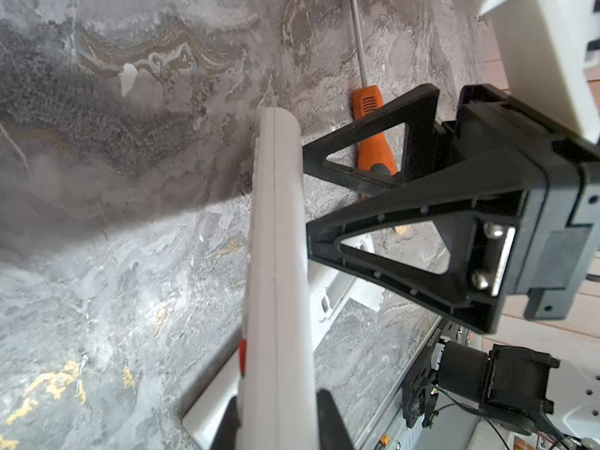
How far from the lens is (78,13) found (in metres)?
0.126

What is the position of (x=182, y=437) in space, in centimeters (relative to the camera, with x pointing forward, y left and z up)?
(19.2, 6.4, -10.6)

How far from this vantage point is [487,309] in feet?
0.479

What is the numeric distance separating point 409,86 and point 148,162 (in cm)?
29.5

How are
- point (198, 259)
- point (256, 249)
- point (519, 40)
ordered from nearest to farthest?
1. point (256, 249)
2. point (519, 40)
3. point (198, 259)

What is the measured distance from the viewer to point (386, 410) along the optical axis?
42.2 centimetres

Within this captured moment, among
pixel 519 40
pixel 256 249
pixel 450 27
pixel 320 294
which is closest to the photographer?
pixel 256 249

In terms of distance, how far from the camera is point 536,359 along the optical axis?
442 mm

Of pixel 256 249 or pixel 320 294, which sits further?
pixel 320 294

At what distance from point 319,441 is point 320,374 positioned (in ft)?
0.755

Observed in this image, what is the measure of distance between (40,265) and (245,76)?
0.428ft

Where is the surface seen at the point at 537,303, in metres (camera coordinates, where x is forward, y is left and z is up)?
(0.146, -0.092, -0.028)

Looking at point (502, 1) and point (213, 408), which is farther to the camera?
point (213, 408)

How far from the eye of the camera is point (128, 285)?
156 millimetres

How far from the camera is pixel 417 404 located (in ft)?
1.549

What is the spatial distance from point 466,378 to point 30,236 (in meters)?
0.507

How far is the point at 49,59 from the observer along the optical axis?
0.397 feet

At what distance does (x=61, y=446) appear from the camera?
14.3 cm

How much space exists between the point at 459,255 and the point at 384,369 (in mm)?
295

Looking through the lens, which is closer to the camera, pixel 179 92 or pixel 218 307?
pixel 179 92

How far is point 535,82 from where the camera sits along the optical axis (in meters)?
0.143

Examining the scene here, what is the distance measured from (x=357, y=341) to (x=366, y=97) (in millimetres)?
206

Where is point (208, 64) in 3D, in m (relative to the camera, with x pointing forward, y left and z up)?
(0.174, 0.047, 0.076)
